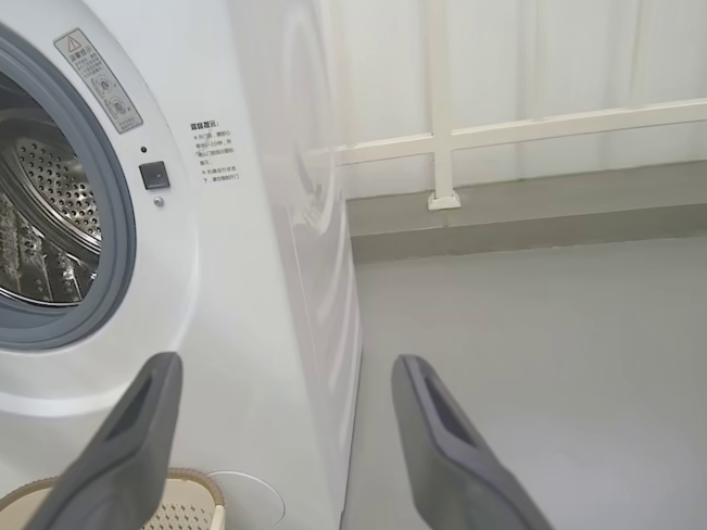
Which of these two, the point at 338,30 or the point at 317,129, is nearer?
the point at 317,129

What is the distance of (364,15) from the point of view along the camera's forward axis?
1.297 meters

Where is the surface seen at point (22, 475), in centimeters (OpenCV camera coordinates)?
(-42.0, 26.5, 60.1)

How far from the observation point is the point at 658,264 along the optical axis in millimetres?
1128

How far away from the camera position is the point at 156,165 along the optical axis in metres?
0.433

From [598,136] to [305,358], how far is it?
3.878 feet

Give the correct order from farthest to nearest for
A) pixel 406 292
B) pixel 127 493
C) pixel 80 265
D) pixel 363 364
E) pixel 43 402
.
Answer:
pixel 406 292
pixel 363 364
pixel 80 265
pixel 43 402
pixel 127 493

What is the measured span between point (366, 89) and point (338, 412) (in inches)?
36.11

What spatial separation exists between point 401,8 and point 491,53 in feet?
0.751

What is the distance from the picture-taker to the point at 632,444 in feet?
2.377

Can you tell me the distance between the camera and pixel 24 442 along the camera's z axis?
1.874ft

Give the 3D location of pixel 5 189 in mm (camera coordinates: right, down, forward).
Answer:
(-539, -122, 776)

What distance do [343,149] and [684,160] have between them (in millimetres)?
809

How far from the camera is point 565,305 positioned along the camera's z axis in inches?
41.00

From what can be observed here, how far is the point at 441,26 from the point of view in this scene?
4.016 feet

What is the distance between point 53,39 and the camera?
397 mm

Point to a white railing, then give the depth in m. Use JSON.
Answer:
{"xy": [607, 117], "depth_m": 1.306}

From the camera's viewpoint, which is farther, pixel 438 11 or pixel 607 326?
pixel 438 11
